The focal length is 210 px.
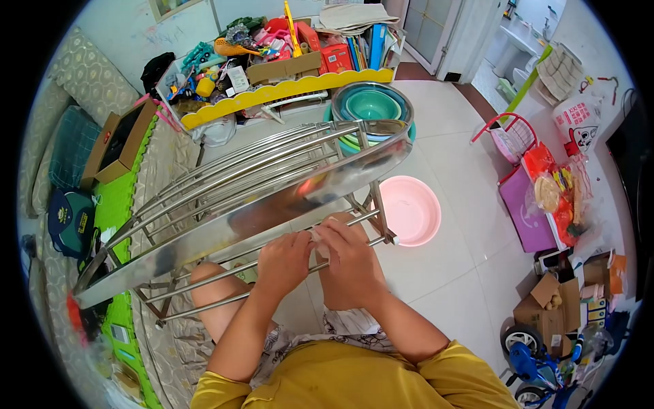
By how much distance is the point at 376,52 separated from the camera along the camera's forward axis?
860mm

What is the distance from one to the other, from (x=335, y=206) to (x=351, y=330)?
65.7cm

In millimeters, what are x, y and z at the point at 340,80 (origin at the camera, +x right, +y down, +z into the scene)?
(17, -655, 966)

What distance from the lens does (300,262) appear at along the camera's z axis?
0.32 m

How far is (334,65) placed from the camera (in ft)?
2.87

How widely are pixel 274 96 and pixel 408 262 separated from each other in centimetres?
105.8

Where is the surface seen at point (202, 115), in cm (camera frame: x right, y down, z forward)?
(-68.3, -45.3, 83.3)

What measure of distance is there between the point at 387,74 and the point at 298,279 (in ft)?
3.73

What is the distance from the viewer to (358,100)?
89.7 cm

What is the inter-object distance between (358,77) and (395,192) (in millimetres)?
647

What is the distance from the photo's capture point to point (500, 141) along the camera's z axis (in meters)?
0.99

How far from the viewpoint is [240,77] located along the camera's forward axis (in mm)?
790

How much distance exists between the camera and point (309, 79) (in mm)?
910

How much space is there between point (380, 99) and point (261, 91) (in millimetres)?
580

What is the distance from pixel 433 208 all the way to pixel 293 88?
2.930 ft

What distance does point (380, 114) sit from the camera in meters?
0.94

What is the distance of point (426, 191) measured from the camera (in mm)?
905

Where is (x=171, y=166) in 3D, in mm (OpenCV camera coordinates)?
(-741, -172, 710)
